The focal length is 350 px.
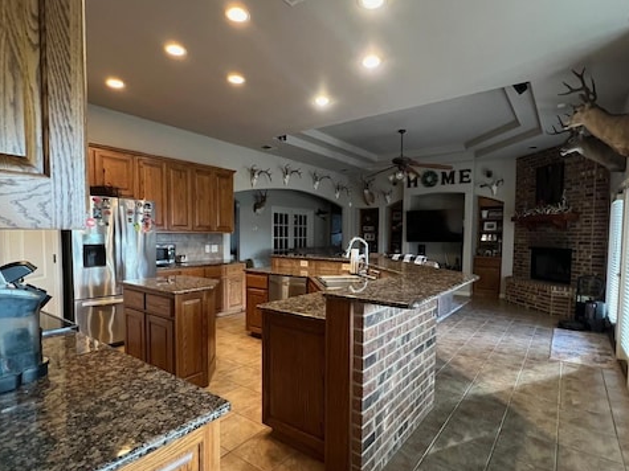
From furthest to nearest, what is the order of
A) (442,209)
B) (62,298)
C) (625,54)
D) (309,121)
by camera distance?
(442,209) → (309,121) → (62,298) → (625,54)

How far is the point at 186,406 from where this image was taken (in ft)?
2.89

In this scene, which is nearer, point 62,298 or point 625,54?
point 625,54

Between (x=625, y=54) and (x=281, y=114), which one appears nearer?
(x=625, y=54)

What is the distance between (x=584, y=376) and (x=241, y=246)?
21.8 feet

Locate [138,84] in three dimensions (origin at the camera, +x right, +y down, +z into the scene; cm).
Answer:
(-179, -154, 368)

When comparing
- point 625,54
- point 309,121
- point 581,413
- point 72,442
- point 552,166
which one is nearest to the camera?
point 72,442

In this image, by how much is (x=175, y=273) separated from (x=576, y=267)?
632 centimetres

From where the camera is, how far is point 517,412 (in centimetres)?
254

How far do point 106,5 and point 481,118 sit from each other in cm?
485

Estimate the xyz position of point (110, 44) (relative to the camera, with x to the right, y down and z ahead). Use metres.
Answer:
(-1.65, -1.54, 2.95)

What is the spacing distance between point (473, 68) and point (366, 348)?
280cm

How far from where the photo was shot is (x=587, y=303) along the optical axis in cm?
482

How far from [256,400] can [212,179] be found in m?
3.67

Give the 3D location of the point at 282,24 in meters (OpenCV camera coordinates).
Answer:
(-0.22, -1.54, 2.63)

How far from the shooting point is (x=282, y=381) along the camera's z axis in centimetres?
216

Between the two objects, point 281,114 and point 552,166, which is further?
point 552,166

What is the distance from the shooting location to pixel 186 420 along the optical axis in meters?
0.82

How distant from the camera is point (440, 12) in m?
2.42

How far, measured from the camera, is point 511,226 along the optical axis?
7096 mm

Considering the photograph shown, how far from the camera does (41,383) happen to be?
1.01 m

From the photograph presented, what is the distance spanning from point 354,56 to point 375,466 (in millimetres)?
3065

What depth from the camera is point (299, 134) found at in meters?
5.99
